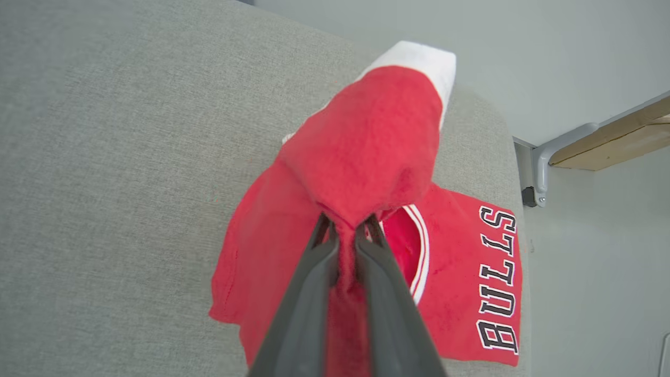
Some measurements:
> How far off is the point at <87, 275> from the word BULLS at <497, 280>? (in millimeters)
361
> Can you tell how far the point at <187, 212> is from the camera? (in millimeters)
216
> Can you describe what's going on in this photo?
A gripper reaches in from the bottom of the view and pinches a piece of red fabric with white trim, lifting it into a bunch. More red fabric with dark lettering outlined in white lies on a grey textured surface. Off to the right there is a plain pale grey area and a wooden piece with a grey metal bracket.
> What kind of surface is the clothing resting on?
A grey, fabric-covered surface
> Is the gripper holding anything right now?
Yes, it is pinching a piece of red fabric with white trim.
> Given 340 millimetres, is the point at <142, 205> nearer the camera than that?
Yes.
